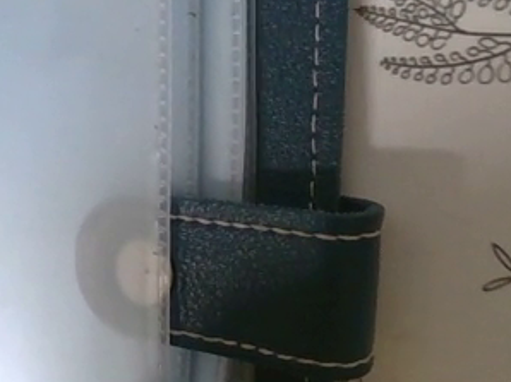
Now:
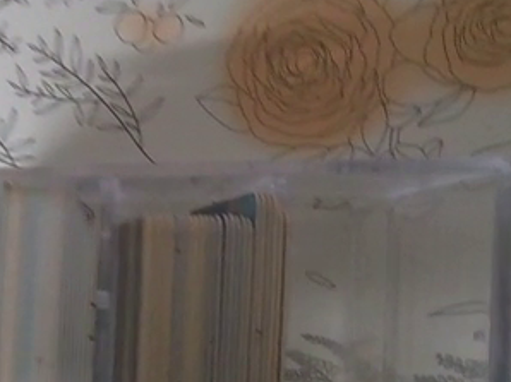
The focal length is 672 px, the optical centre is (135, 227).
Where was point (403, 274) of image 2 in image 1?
out of view
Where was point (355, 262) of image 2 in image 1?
out of view
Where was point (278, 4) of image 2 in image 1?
out of view
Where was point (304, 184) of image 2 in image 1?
out of view
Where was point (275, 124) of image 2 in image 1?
out of view
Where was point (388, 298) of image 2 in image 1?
out of view
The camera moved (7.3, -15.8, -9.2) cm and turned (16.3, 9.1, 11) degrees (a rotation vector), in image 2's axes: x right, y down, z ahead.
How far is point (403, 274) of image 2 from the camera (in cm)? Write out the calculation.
In image 1: out of view, so can't triangulate
Estimated depth ≈ 15.6 cm
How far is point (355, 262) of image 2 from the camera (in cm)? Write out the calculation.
In image 1: out of view, so can't triangulate
Estimated depth ≈ 16.0 cm
